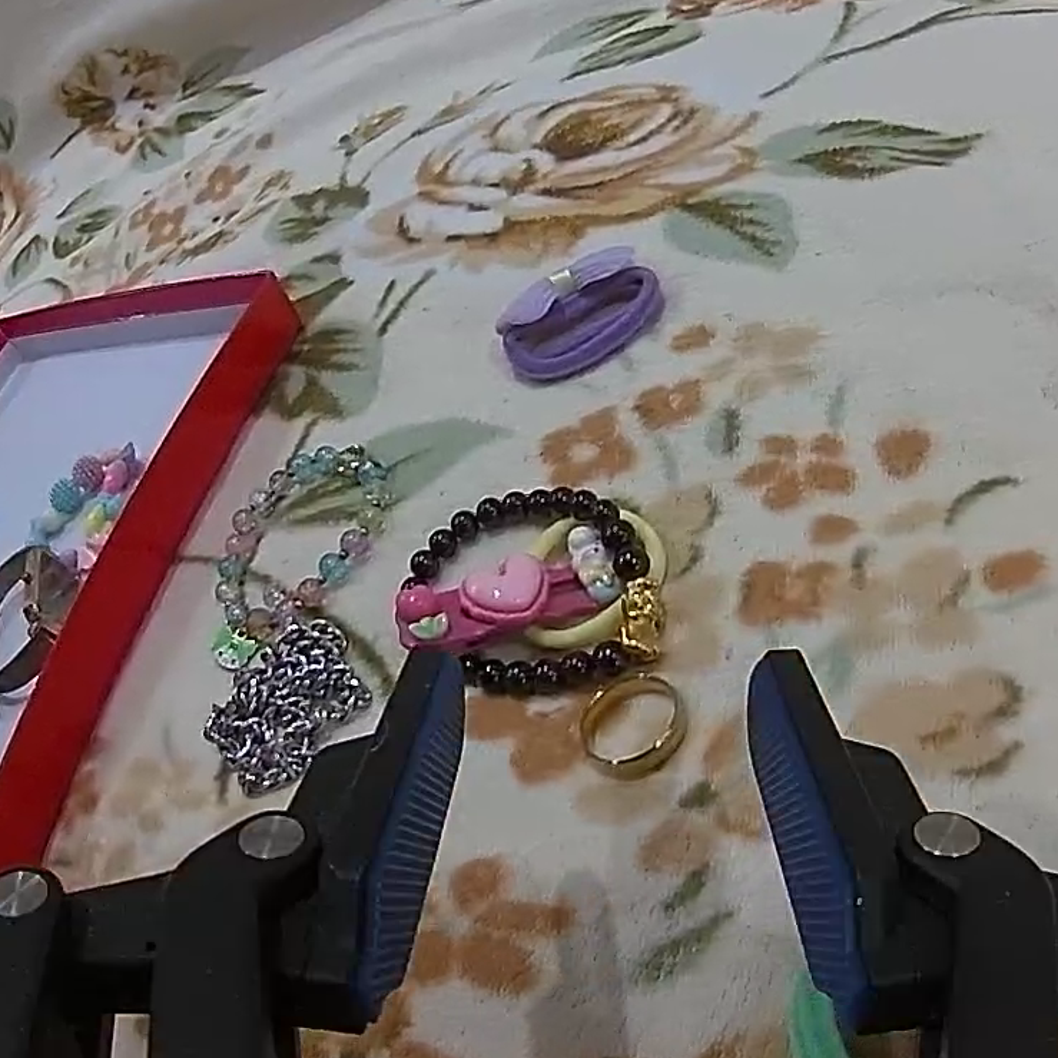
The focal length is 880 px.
- Sweeping your eyes across this photo in one direction, from which side, left or right, should you start so that the wristwatch is seen before the purple hair clip?
- left
- To tow the purple hair clip over to the wristwatch, which way should the robot drag it, left or right?
- left
